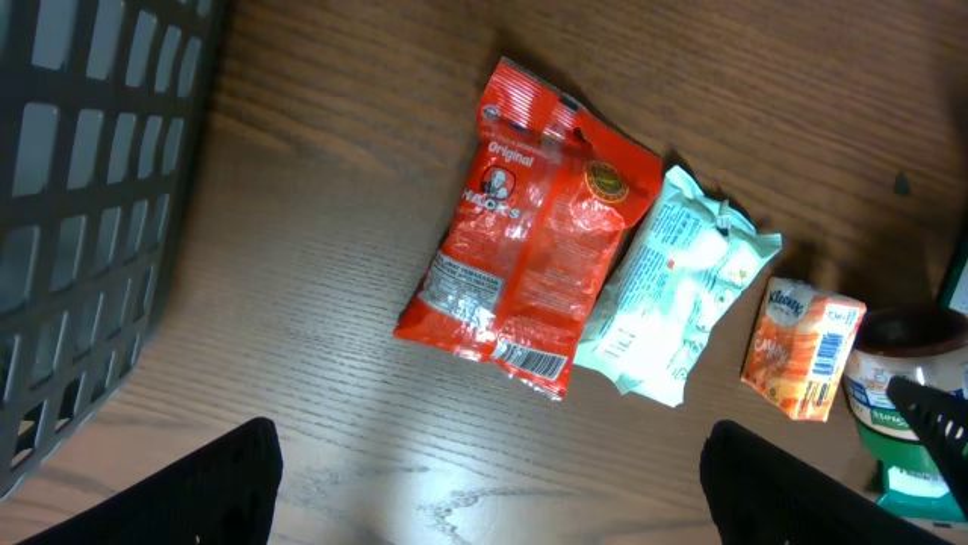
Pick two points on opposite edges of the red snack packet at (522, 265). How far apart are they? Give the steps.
Real size ≈ 15.0 cm
Edge pixels: (486, 360), (583, 109)
Size in pixels = √((583 − 486)² + (360 − 109)²) = 269 px
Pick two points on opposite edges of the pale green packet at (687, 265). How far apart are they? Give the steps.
Real size ≈ 12.7 cm
Edge pixels: (614, 380), (728, 203)
Size in pixels = √((728 − 614)² + (380 − 203)²) = 211 px
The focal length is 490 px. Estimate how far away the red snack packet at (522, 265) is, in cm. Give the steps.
Depth = focal length × real size / size in pixels = 490 × 15.0 / 269 = 27.3 cm
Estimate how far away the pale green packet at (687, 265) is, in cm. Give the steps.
Depth = focal length × real size / size in pixels = 490 × 12.7 / 211 = 29.5 cm
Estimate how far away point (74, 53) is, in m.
0.14
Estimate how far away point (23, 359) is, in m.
0.16
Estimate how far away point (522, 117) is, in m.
0.26
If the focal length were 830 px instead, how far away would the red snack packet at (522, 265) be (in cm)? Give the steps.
Depth = focal length × real size / size in pixels = 830 × 15.0 / 269 = 46.3 cm
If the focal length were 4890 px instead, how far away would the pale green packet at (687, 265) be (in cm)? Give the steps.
Depth = focal length × real size / size in pixels = 4890 × 12.7 / 211 = 294.3 cm
